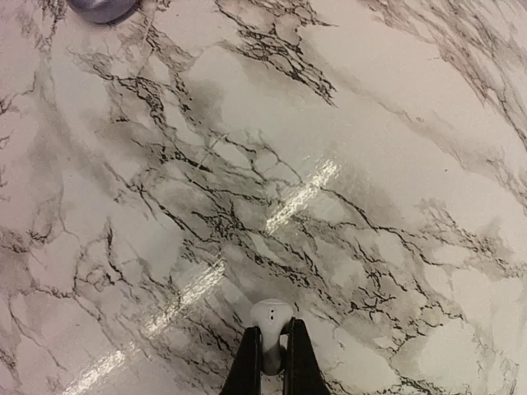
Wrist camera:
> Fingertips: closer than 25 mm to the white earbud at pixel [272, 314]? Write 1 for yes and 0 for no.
1
